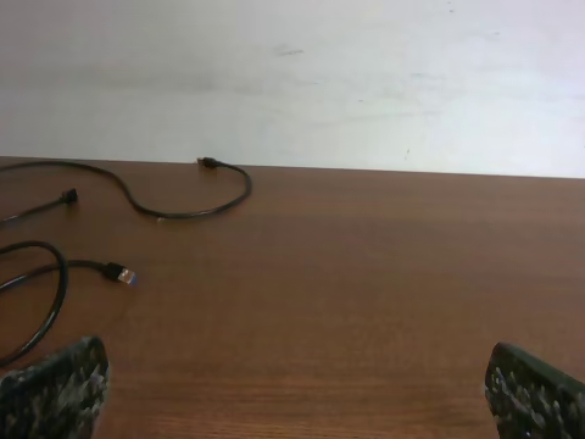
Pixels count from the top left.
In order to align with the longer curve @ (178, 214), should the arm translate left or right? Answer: left
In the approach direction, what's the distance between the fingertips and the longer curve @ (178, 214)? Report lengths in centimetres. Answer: 36.9
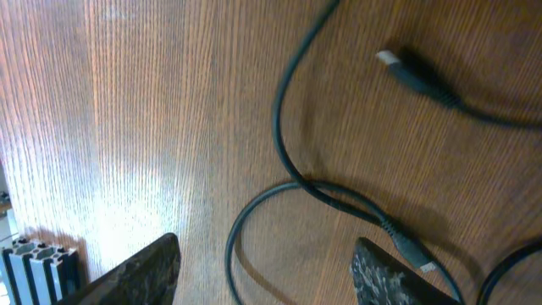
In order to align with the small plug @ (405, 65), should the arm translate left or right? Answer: right
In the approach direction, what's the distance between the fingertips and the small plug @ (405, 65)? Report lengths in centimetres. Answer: 9.1
